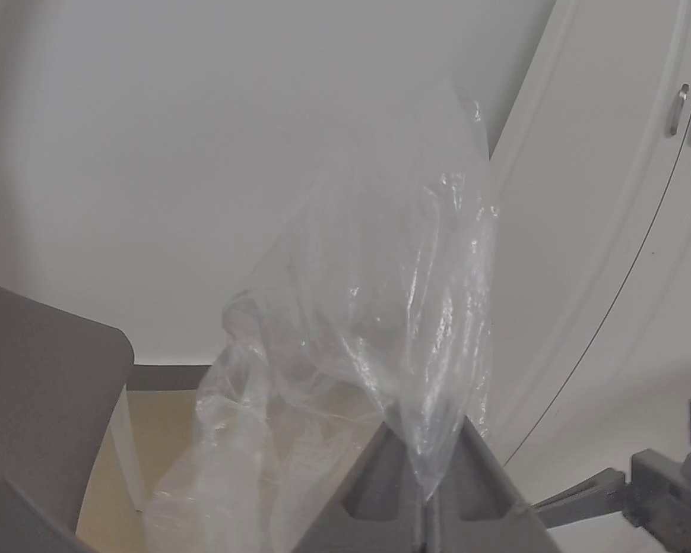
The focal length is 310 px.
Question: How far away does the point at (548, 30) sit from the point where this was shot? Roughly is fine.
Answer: Around 49 cm.

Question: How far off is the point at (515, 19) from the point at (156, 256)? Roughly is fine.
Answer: Around 119 cm.

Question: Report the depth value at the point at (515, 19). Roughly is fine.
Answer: Around 66 cm.

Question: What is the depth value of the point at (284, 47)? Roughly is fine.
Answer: Around 54 cm.

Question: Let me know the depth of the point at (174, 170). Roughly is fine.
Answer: Around 58 cm.

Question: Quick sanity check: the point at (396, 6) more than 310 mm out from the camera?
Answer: Yes.

